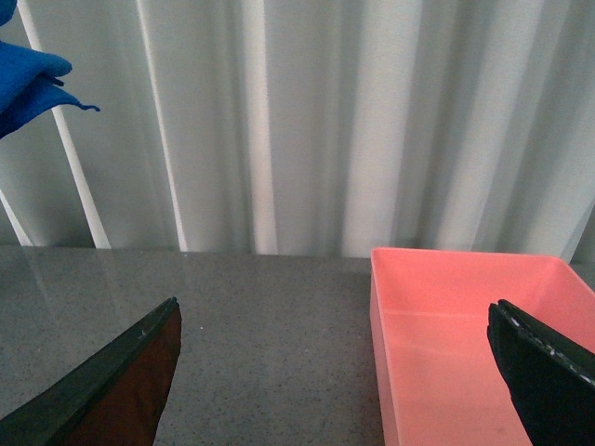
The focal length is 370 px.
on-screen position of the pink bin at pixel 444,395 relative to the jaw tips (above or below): Below.
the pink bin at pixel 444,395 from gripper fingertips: 396 mm.
